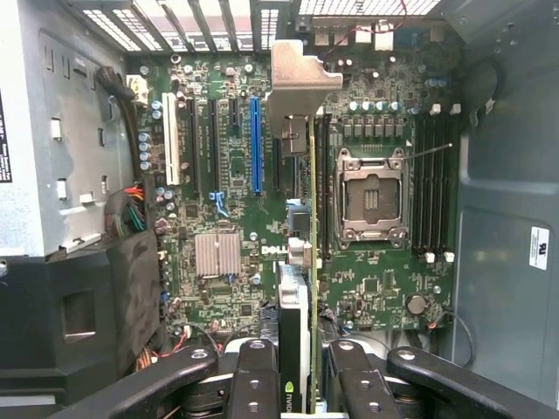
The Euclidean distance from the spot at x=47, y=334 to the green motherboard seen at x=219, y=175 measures 7.6 inches.
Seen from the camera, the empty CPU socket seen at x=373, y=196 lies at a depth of 13.7 inches.
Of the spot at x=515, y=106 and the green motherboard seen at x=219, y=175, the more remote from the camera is the green motherboard seen at x=219, y=175.
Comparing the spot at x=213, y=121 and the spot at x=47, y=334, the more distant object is the spot at x=213, y=121.
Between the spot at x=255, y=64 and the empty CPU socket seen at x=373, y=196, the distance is 6.9 inches.
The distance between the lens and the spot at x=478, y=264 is 12.8 inches.
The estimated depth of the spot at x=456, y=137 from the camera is 13.6 inches.
